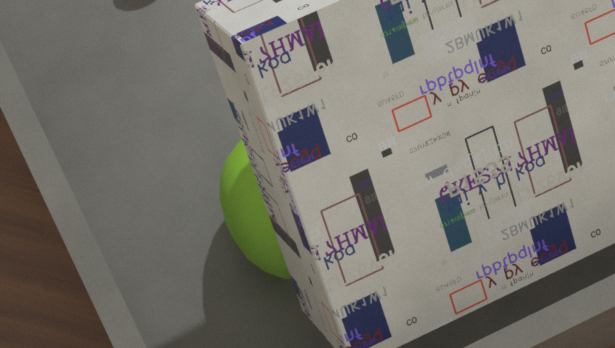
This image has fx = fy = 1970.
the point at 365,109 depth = 81.3 cm
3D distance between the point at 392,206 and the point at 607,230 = 10.7 cm
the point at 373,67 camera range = 80.7 cm
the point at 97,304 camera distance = 83.5 cm
